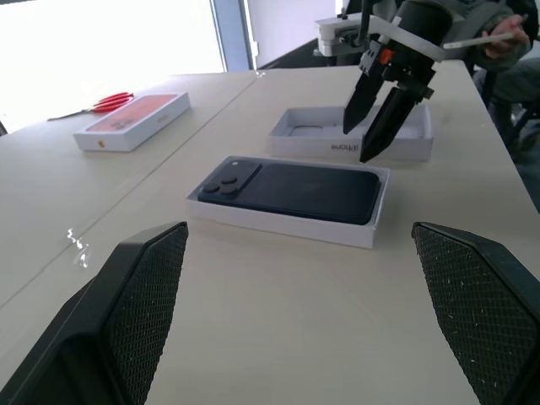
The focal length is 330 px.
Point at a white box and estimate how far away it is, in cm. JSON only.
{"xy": [124, 128], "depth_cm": 46.0}
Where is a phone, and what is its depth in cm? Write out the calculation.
Position in the image: (314, 185)
Endpoints: (209, 179), (376, 199)
Span in the image = √((376 - 209)² + (199 - 179)²) = 168 px
True span ≈ 15.7 cm
Depth = focal length × true span / span in the image = 330 × 15.7 / 168 = 30.8 cm
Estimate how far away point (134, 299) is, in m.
0.066
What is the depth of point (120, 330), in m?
0.061
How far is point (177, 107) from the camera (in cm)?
54.8
